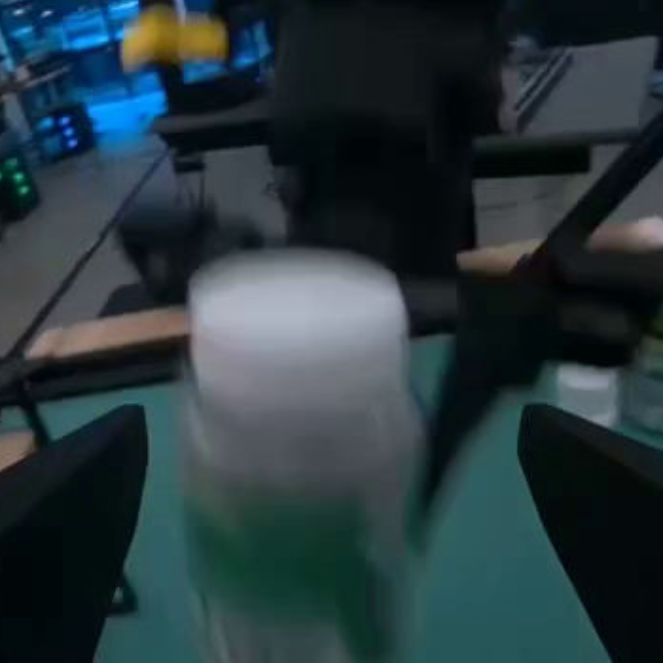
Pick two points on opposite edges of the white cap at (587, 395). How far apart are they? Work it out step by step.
Physical span ≈ 3.4 cm
Endpoints: (555, 392), (615, 398)
Span in the image = √((615 − 555)² + (398 − 392)²) = 60 px
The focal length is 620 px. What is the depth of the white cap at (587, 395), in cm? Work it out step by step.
Depth = focal length × physical span ÷ span in the image = 620 × 3.4 ÷ 60 = 35.1 cm
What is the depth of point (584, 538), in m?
0.088
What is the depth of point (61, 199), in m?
4.792
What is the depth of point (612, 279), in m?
0.169
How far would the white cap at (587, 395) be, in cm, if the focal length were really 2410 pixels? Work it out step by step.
Depth = focal length × physical span ÷ span in the image = 2410 × 3.4 ÷ 60 = 136.6 cm
